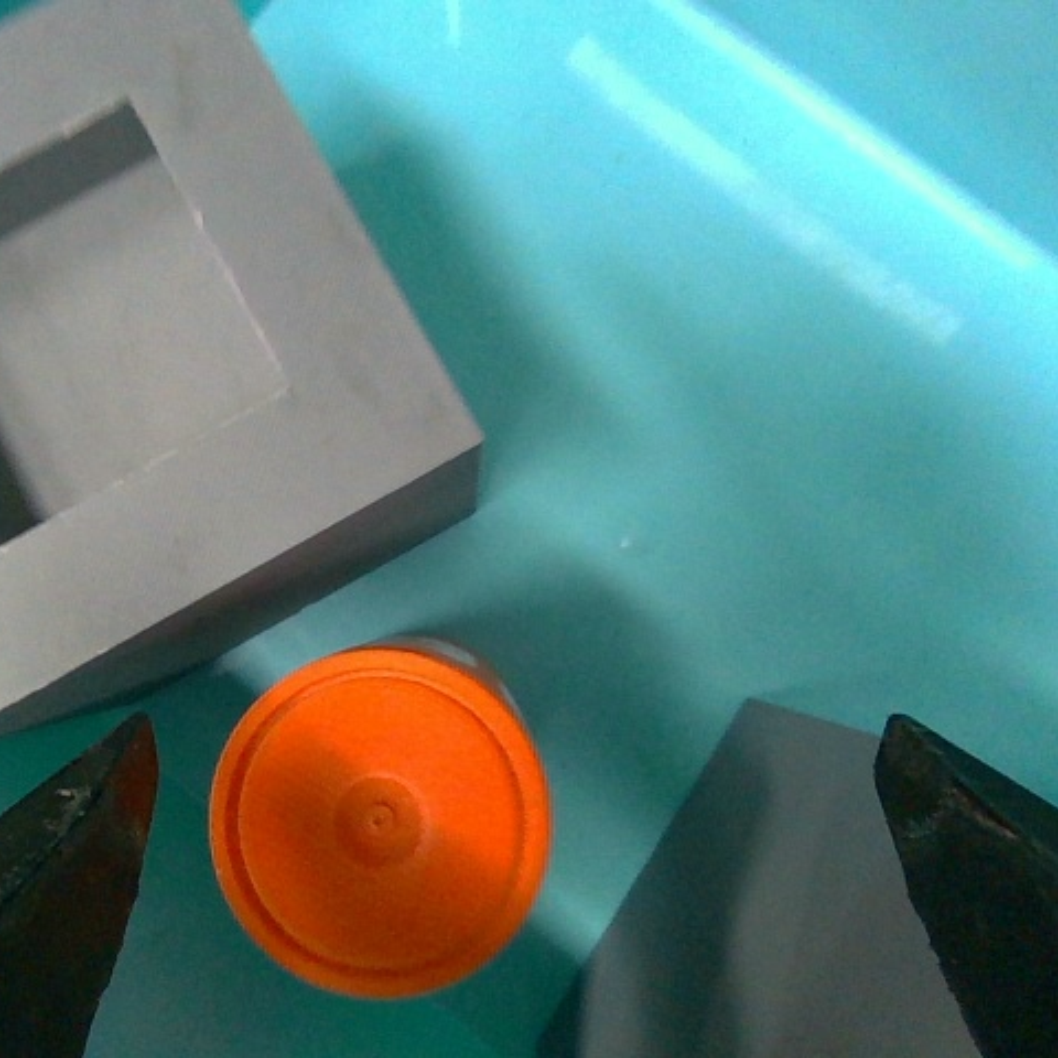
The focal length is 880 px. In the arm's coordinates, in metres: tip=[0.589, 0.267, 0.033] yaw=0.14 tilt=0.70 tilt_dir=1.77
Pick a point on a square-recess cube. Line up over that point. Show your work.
Square-recess cube: pixel (95, 391)
Spot straight below the gripper: (491, 730)
Error right in the image ≈ -0.061 m
Error up in the image ≈ 0.050 m
Image right, in the arm's axes = (cos(yaw), sin(yaw)) = (cos(0.14), sin(0.14)) = (0.990, 0.140)
Image up, in the arm's axes = (-sin(yaw), cos(yaw)) = (-0.140, 0.990)
Move = error right · image right + error up · image up = -0.061 · (0.990, 0.140) + 0.050 · (-0.140, 0.990) = (-0.067, 0.041) m
Target = tip + move = (0.589, 0.267) + (-0.067, 0.041) = (0.522, 0.308) m
Distance to move = √((-0.067)² + 0.041²) = 0.079 m
Lined up before moving (within 0.02 m)? 0.079 ≥ 0.02, so no
